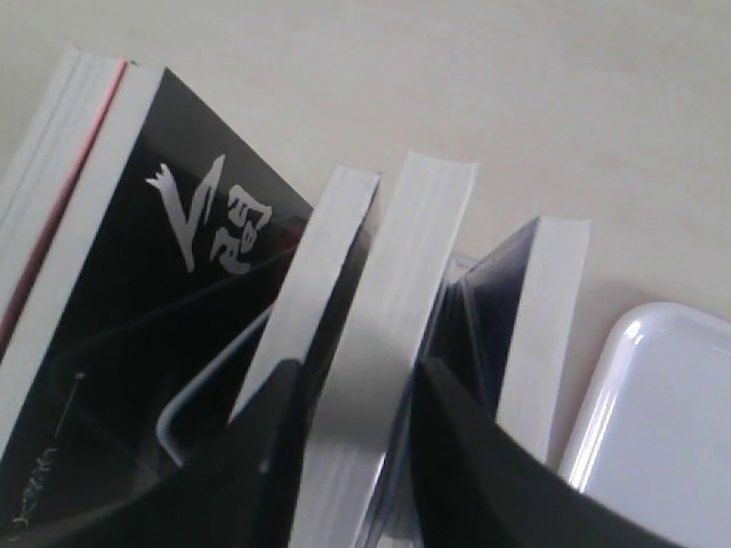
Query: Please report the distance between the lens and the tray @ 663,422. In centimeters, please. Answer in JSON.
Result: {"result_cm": 30.2}
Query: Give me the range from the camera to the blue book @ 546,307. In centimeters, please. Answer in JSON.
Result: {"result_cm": 12.6}
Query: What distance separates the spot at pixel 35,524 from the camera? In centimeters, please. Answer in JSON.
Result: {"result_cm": 14.8}
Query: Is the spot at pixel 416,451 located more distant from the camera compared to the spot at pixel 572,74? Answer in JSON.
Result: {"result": false}
